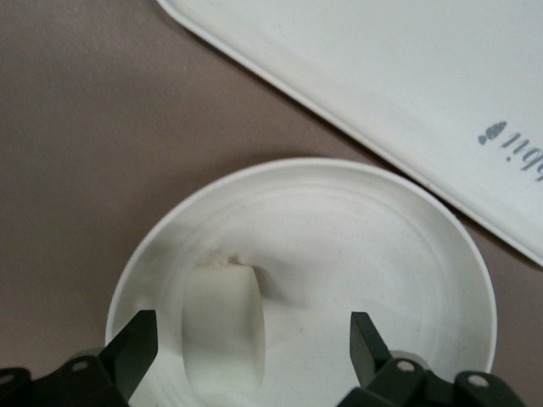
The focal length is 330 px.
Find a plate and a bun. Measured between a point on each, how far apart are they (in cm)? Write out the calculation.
Plate: pixel (372, 246), depth ~ 17.9 cm
Bun: pixel (223, 330), depth ~ 14.6 cm
Difference across the image ~ 8.3 cm
Depth difference = 17.9 - 14.6 = 3.3 cm
Straight-line distance = sqrt(difference across the image**2 + depth difference**2) = sqrt(8.3**2 + 3.3**2) = 8.9 cm
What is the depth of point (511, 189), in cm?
17.9
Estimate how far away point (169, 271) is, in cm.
17.2
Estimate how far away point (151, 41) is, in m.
0.155
